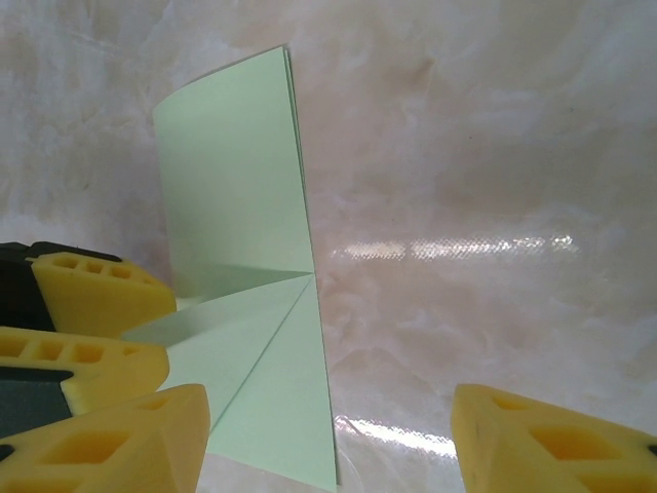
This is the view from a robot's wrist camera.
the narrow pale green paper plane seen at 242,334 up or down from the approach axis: down
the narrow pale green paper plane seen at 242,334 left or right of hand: left
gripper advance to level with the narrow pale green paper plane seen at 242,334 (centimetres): 9.1
